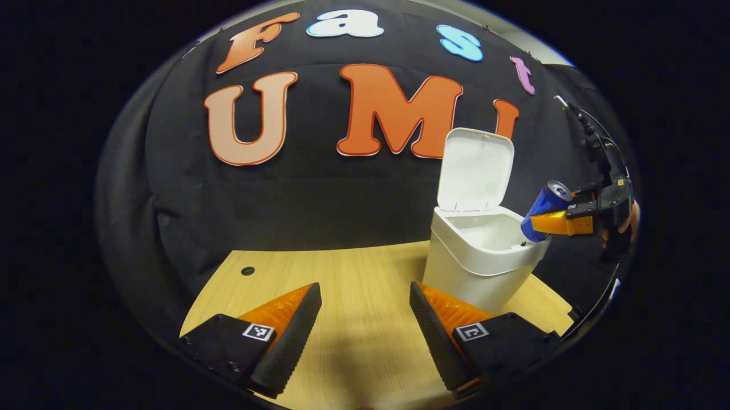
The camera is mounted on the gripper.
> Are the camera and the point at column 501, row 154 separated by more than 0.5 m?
no
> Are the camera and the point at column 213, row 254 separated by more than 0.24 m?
yes
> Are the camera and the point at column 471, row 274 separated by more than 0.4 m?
no
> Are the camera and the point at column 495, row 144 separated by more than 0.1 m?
yes
